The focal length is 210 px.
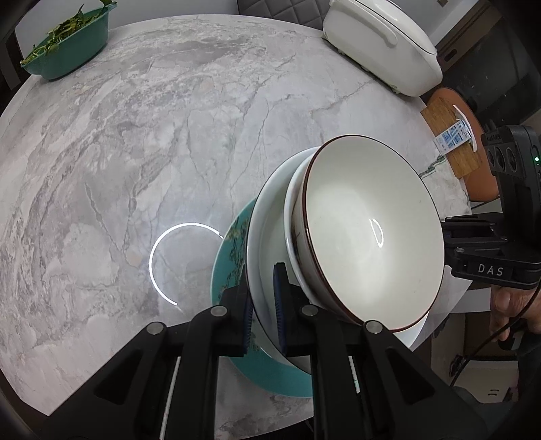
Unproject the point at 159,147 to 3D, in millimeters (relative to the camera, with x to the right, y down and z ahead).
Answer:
(-119, -79, 206)

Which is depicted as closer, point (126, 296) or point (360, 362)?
point (360, 362)

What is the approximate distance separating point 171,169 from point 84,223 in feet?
0.383

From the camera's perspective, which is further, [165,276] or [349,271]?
[165,276]

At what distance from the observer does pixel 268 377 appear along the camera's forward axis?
0.132 m

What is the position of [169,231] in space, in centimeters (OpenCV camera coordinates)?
(-9.1, 1.4, 18.6)

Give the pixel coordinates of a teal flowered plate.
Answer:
[233,250]

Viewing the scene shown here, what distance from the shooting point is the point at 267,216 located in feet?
0.392

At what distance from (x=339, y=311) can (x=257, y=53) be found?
0.409m

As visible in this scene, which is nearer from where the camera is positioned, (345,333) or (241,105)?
(345,333)

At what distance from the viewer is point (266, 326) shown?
101 millimetres

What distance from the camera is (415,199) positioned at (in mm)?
129

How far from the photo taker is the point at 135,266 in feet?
0.550

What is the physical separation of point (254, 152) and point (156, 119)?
0.431 feet

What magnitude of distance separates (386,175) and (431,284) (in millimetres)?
86

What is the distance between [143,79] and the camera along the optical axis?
226 millimetres

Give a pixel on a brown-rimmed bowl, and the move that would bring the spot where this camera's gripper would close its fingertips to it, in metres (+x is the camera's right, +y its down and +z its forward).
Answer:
(369, 234), offset (0.080, -0.022, 0.015)

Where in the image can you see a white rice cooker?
(382, 47)

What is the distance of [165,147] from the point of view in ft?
0.680

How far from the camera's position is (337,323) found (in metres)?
0.069

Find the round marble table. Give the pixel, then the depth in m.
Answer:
(169, 135), 0.212 m
